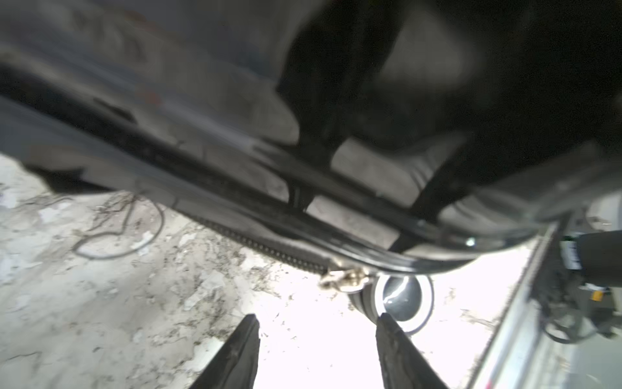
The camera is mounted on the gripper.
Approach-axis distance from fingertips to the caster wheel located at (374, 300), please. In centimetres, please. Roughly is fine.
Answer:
6
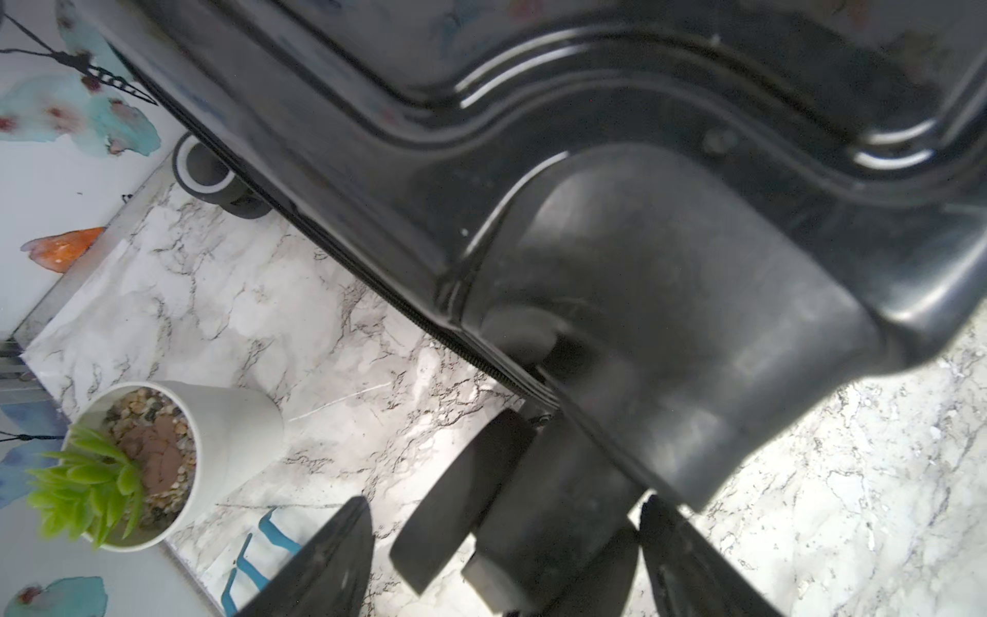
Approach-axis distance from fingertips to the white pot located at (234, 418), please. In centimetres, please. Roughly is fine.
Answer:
12
